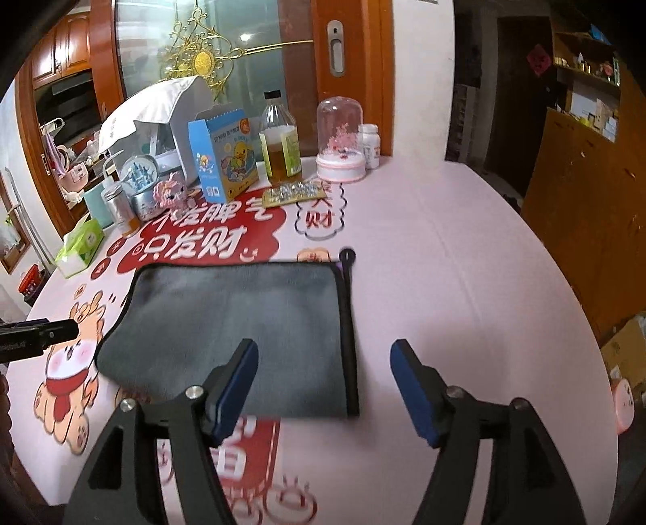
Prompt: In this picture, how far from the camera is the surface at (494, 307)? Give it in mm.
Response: 244mm.

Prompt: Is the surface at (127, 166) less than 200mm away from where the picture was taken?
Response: Nope.

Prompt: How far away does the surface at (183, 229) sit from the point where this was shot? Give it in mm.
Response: 400mm.

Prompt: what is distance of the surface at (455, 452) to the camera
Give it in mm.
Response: 47mm.

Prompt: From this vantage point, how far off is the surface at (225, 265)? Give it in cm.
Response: 31.5cm.

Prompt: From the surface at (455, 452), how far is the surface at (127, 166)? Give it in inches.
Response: 24.8in.

